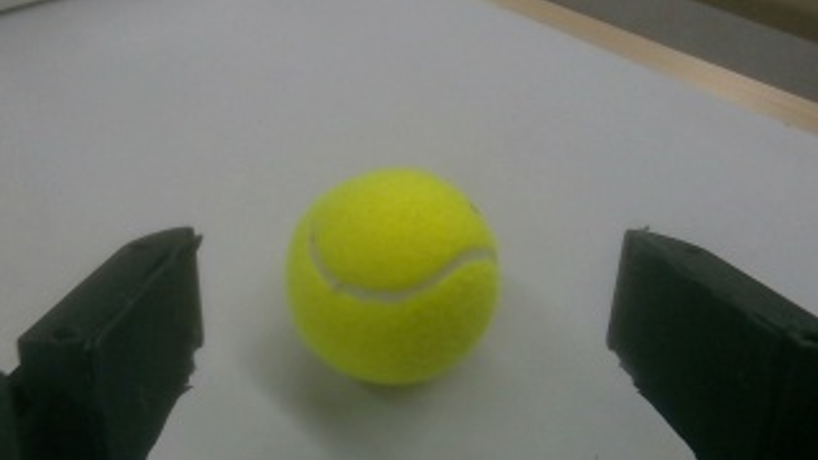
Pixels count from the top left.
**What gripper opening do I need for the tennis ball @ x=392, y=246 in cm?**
about 6.0 centimeters

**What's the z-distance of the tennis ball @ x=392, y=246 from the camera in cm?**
about 14.8 centimeters

